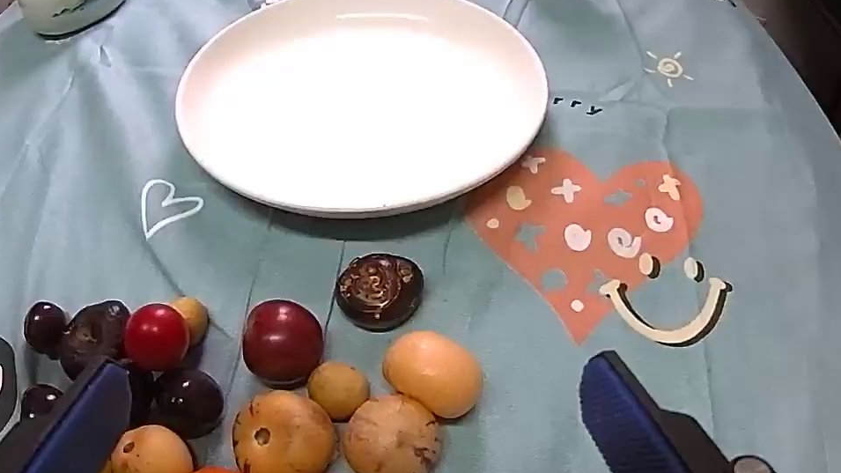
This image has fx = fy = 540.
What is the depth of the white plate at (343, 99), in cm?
36.2
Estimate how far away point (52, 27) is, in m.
0.498
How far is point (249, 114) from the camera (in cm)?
37.8
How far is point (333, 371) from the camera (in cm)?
23.6
